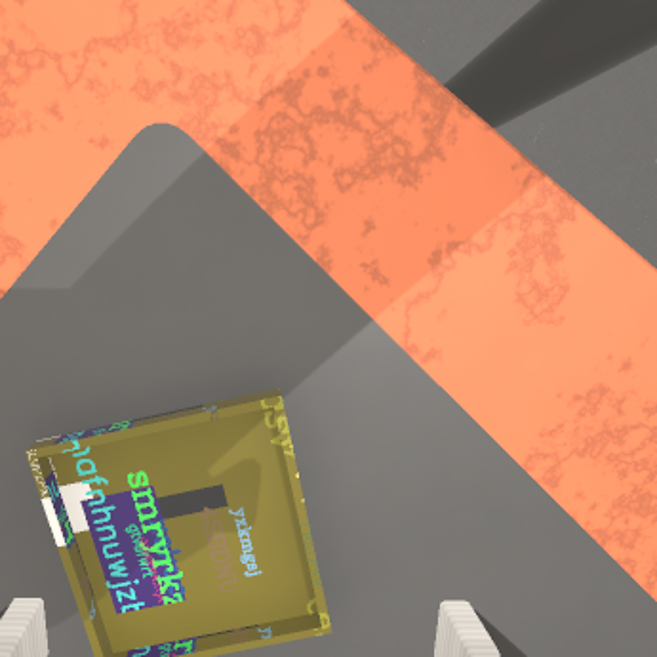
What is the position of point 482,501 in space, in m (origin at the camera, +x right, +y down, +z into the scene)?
(0.075, 0.087, 0.282)

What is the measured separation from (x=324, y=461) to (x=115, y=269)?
13.2cm

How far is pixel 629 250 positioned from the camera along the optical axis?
27.6 centimetres

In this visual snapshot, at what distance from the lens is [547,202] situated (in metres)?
0.268

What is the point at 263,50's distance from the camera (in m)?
0.242

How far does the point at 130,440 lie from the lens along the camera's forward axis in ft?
0.816

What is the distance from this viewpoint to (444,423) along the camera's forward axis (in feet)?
0.897

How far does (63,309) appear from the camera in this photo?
0.789ft

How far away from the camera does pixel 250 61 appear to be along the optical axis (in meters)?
0.242

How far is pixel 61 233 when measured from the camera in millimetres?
237

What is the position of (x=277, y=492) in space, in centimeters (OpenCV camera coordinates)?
(-2.5, 8.0, 26.2)
